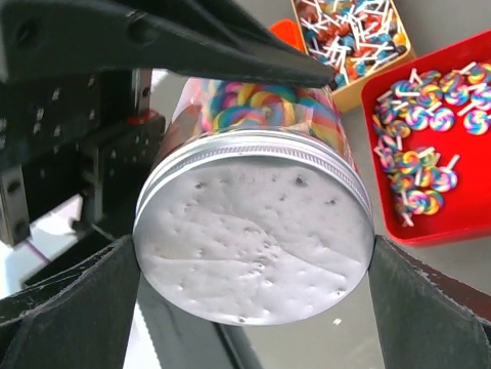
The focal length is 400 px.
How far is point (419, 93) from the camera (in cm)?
44.2
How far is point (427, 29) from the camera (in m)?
0.481
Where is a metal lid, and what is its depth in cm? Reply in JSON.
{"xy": [254, 232], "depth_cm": 13.5}
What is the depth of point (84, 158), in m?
0.184
